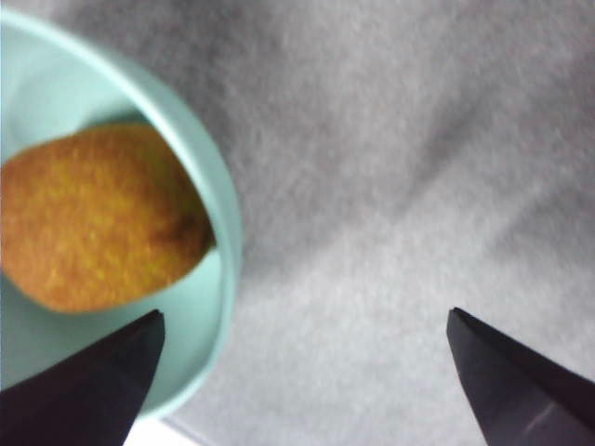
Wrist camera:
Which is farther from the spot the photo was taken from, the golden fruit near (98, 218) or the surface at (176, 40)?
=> It's the surface at (176, 40).
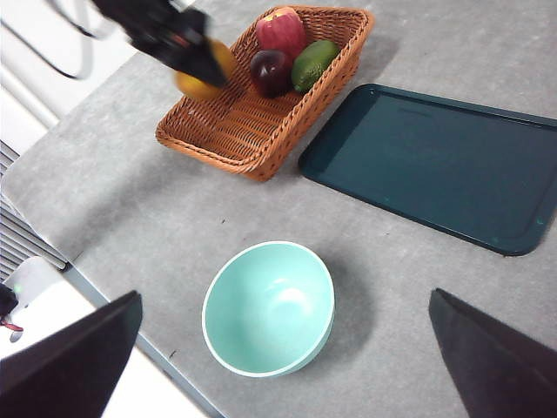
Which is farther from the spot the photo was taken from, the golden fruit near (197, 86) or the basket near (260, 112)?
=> It's the basket.
